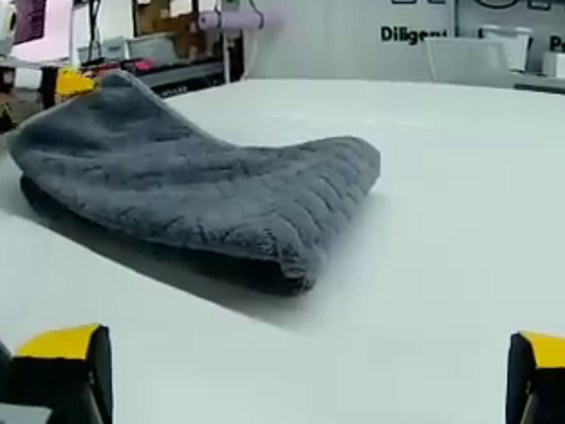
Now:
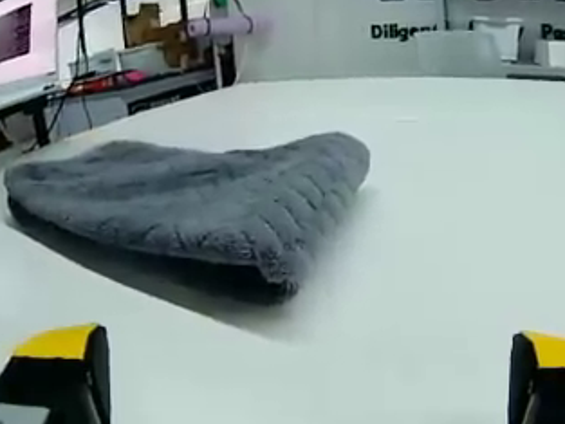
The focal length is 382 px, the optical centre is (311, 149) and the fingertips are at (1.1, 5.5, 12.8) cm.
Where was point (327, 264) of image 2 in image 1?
[340, 262]
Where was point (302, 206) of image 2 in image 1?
[320, 207]
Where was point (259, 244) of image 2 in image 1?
[280, 241]
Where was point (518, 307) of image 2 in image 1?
[522, 310]
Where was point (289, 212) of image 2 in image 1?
[309, 212]
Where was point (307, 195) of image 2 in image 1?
[325, 197]
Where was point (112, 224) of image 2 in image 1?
[132, 215]
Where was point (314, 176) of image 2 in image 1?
[331, 178]
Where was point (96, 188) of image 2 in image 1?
[112, 176]
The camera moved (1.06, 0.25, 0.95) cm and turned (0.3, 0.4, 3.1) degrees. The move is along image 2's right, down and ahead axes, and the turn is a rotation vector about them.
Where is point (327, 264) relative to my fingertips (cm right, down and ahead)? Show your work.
Match in image 1: (340, 262)
Lens distortion: too large to triangulate
Estimated depth ≈ 21.5 cm
Right of the camera ≈ 0.9 cm
Down from the camera ≈ 6.7 cm
From the fingertips = (right, down, depth) − fingertips = (0.9, 6.7, 21.5) − (1.1, 5.5, 12.8) = (-0.2, 1.2, 8.7) cm
Between the fingers? no
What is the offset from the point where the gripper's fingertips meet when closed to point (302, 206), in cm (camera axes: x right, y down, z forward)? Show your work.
Match in image 1: (320, 207)
Lens distortion: too large to triangulate
Estimated depth ≈ 21.5 cm
Right of the camera = (x − centre x) × depth ÷ focal length = (302 − 311) × 21.5 ÷ 382 = -0.5 cm
Down from the camera = (y − centre y) × depth ÷ focal length = (206 − 149) × 21.5 ÷ 382 = 3.2 cm
From the fingertips = (right, down, depth) − fingertips = (-0.5, 3.2, 21.5) − (1.1, 5.5, 12.8) = (-1.6, -2.3, 8.7) cm
Between the fingers? no
